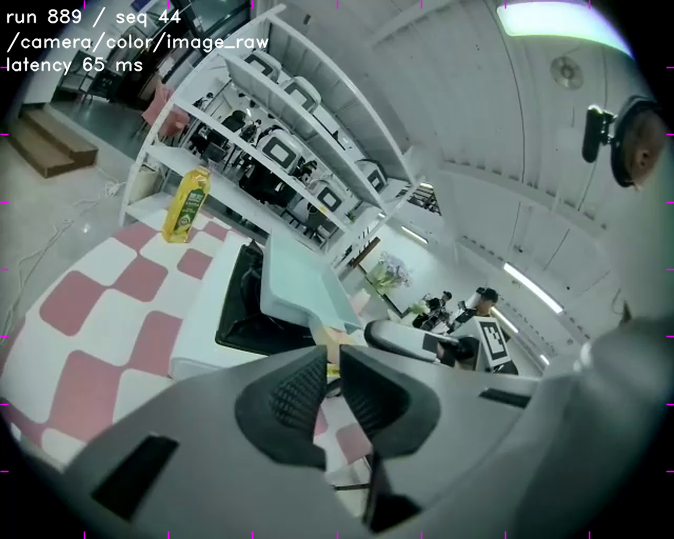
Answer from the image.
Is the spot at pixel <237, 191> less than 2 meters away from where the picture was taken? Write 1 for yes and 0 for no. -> 1
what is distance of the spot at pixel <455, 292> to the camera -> About 3.76 meters.
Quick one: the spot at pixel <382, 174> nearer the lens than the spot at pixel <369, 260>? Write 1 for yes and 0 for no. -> 1
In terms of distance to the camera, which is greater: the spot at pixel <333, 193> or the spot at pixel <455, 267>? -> The spot at pixel <455, 267>.
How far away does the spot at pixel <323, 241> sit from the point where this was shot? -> About 2.02 meters.
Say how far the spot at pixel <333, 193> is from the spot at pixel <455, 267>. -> About 4.34 meters.
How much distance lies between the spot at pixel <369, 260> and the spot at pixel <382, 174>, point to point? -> About 4.17 meters.
